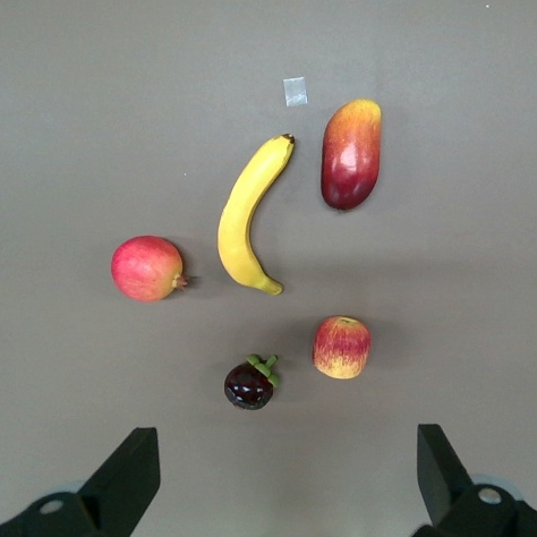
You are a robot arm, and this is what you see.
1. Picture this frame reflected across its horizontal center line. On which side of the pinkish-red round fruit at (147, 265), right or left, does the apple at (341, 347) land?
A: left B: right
B: right
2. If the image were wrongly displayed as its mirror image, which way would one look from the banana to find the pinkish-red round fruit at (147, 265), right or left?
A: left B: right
B: right
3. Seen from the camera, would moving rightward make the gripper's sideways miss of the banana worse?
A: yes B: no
A: yes
